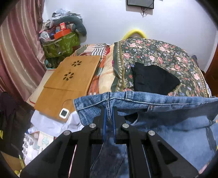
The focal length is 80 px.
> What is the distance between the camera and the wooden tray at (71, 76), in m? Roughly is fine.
Around 0.48 metres
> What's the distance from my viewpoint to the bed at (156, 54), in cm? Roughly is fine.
Around 51 centimetres
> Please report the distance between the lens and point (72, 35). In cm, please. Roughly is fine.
Around 106 centimetres
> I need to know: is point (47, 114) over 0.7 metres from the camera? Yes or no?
No
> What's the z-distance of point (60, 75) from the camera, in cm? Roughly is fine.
Around 49 centimetres
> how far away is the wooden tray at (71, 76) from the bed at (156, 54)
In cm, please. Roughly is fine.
Around 61 centimetres
